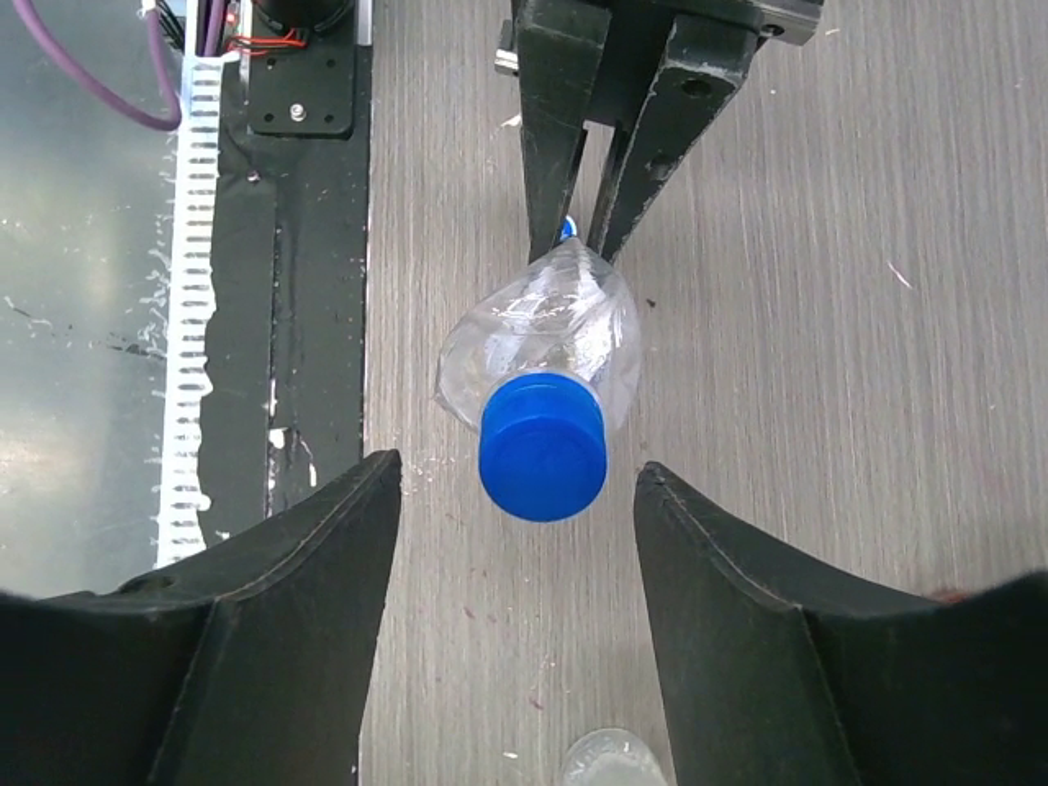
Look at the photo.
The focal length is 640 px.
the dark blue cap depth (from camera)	137 millimetres
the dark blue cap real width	28 millimetres
